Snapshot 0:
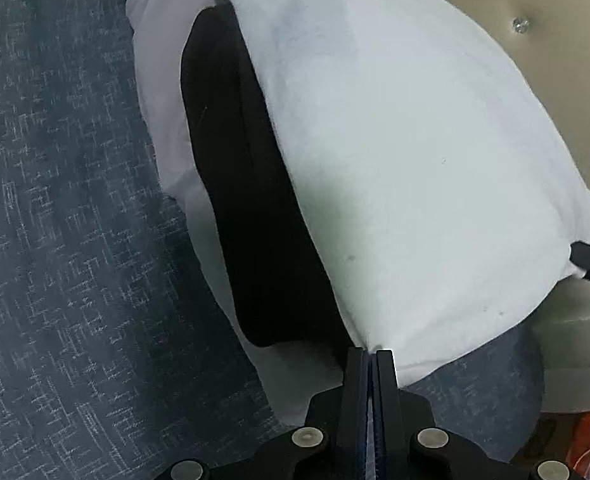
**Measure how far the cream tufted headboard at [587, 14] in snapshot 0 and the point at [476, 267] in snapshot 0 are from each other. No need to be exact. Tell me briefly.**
Roughly 14 inches in a straight line.

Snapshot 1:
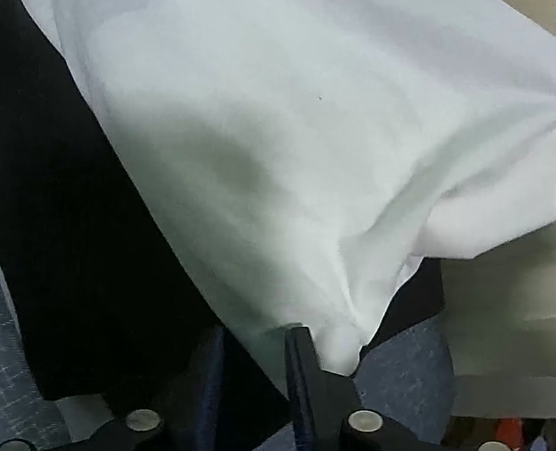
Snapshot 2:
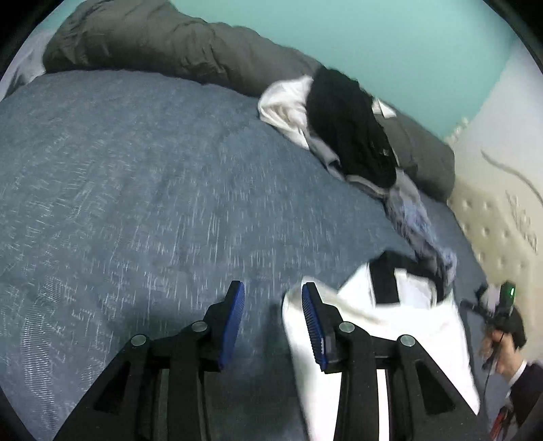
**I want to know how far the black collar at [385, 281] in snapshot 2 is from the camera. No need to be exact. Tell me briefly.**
Close to 9 inches.

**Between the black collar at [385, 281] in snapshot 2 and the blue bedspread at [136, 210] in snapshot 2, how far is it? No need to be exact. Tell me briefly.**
~11 inches

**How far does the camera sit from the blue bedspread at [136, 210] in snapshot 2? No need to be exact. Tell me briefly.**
It's about 7 inches away.

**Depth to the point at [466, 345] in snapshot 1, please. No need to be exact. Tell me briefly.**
The depth is 19 inches.

